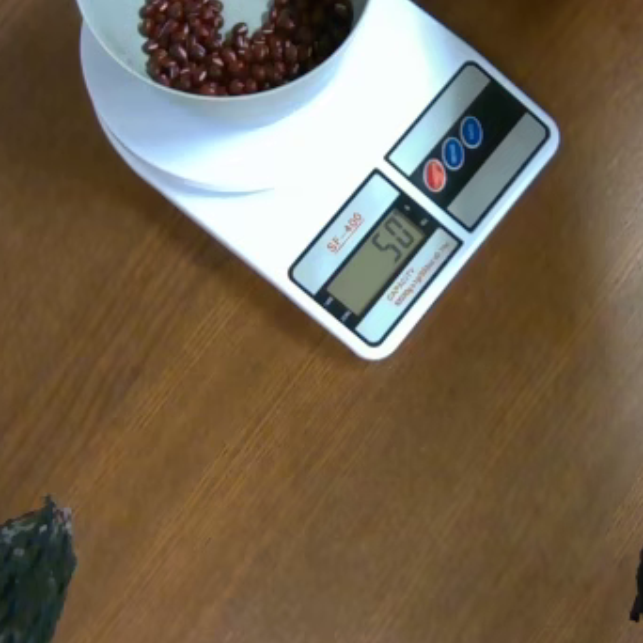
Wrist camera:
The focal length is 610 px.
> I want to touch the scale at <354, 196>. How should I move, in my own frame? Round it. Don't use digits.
Zero centimetres left, zero centimetres up, twenty-two centimetres forward
